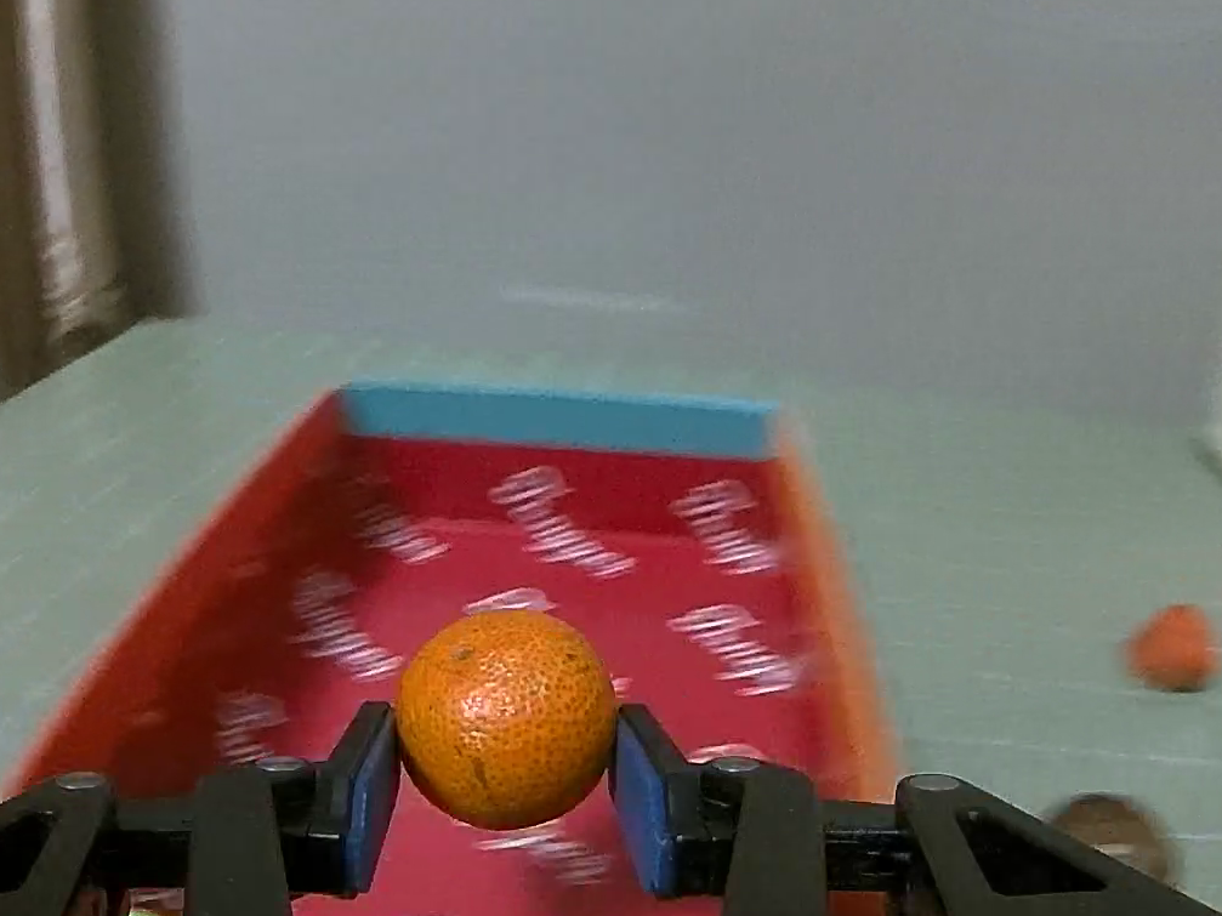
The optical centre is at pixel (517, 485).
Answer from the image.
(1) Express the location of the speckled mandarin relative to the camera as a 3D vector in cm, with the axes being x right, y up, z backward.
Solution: (0.0, -2.9, -12.1)
